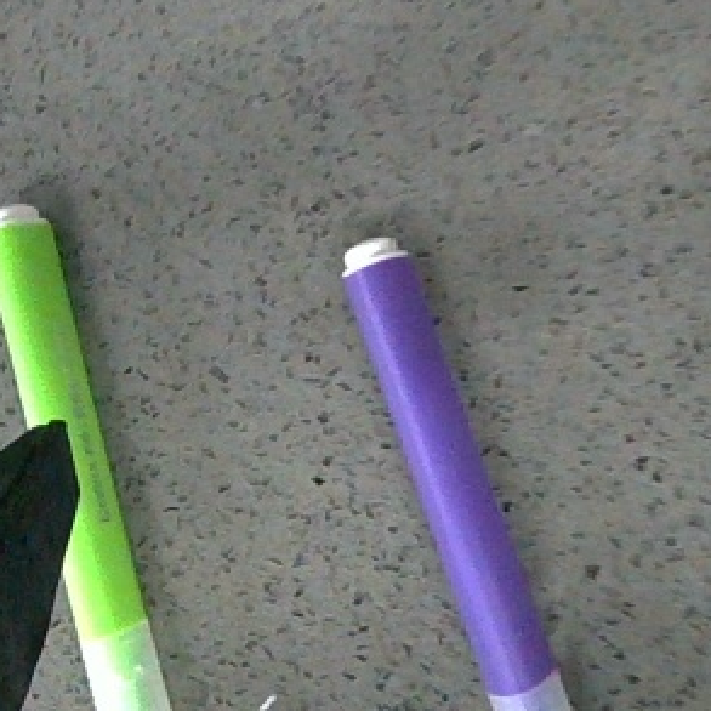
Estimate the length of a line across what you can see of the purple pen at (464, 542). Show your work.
Physical size ≈ 1.5 cm
Endpoints: (440, 551), (506, 528)
Size in pixels = √((506 − 440)² + (551 − 528)²) = 70 px
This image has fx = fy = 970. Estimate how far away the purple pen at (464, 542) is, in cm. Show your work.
Distance from the camera = focal length × physical size ÷ size in pixels = 970 × 1.5 ÷ 70 = 20.8 cm
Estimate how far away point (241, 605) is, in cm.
21.2
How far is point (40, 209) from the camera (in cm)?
23.0
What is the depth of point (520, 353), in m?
0.213
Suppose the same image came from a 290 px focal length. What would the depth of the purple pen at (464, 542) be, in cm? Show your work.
Distance from the camera = focal length × physical size ÷ size in pixels = 290 × 1.5 ÷ 70 = 6.2 cm
